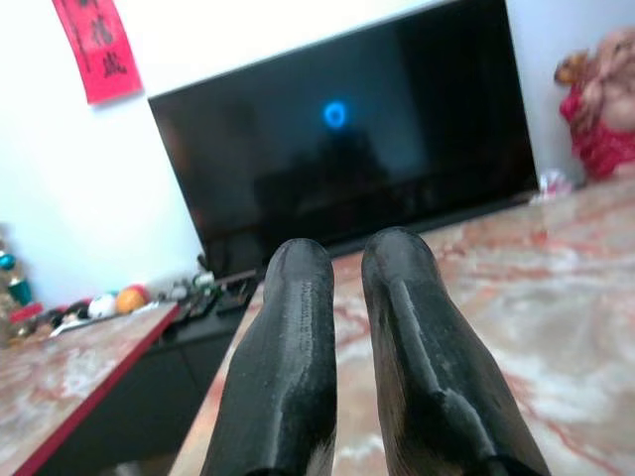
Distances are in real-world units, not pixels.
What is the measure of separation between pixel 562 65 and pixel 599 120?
0.658 ft

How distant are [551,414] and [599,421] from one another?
0.092 ft

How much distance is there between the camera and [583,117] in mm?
1067

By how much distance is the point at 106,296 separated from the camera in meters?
1.393

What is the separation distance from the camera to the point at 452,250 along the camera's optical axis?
0.665 m

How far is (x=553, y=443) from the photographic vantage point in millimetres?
256

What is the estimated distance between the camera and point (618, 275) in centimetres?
43.0

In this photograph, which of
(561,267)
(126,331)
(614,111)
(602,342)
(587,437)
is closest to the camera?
(587,437)

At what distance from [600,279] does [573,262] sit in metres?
0.060

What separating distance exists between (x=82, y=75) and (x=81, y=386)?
3.390 ft

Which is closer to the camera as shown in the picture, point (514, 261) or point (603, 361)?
point (603, 361)

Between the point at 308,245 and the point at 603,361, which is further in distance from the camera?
the point at 603,361

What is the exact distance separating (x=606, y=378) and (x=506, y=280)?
21.2cm

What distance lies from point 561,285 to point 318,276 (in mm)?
453

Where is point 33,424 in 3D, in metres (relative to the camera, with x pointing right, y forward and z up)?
(-0.363, 0.511, -0.239)

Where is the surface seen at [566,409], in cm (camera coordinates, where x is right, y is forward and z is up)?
(17.3, 27.9, -12.0)

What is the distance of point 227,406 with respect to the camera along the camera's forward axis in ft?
0.201

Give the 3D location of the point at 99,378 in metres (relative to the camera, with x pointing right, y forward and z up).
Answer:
(-0.327, 0.599, -0.211)

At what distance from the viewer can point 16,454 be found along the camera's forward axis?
45.7 centimetres

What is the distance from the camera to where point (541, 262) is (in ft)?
1.705

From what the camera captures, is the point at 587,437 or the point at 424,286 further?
the point at 587,437

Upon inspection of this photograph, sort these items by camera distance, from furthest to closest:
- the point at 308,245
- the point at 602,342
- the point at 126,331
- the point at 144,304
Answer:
the point at 144,304
the point at 126,331
the point at 602,342
the point at 308,245

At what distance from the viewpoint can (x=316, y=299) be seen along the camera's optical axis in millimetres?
74
